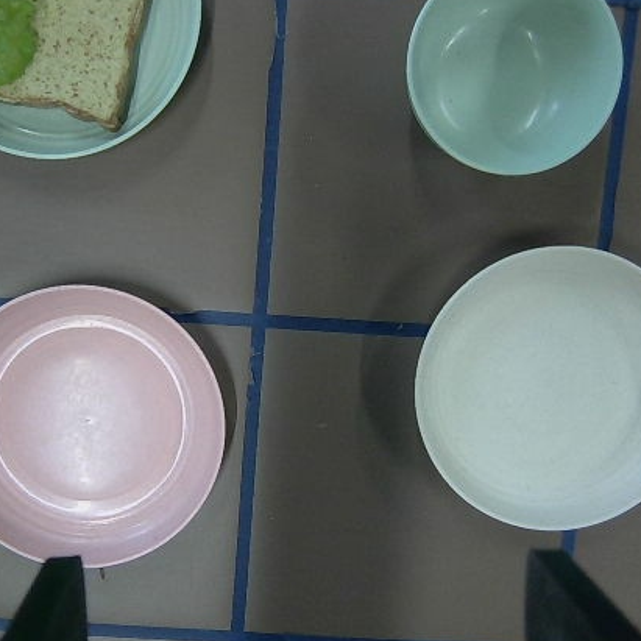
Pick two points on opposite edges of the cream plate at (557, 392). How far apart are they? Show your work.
Real size ≈ 20.0 cm
Edge pixels: (558, 247), (558, 529)
Apparent size = 529 − 247 = 282 px
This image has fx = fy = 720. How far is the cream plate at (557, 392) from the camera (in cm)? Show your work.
Distance = focal length × real size / apparent size = 720 × 20.0 / 282 = 51.1 cm
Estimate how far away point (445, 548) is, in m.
0.540
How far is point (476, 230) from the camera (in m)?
0.516
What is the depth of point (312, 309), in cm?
52.2
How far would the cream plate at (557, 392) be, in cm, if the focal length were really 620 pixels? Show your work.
Distance = focal length × real size / apparent size = 620 × 20.0 / 282 = 44.0 cm
